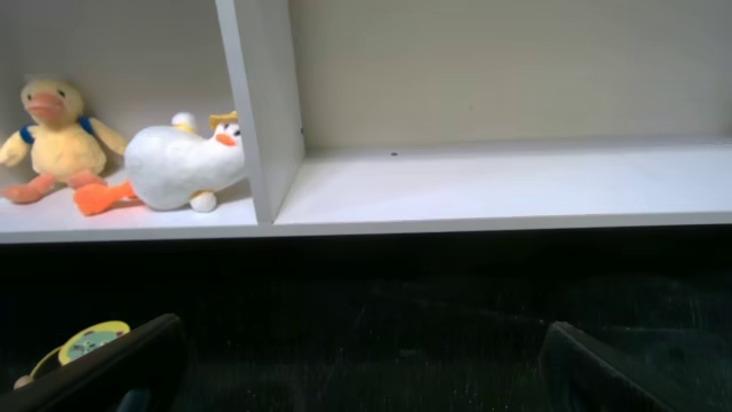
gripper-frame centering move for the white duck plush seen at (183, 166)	Left: 16cm, down: 5cm
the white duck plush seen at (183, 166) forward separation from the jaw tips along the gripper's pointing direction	23cm
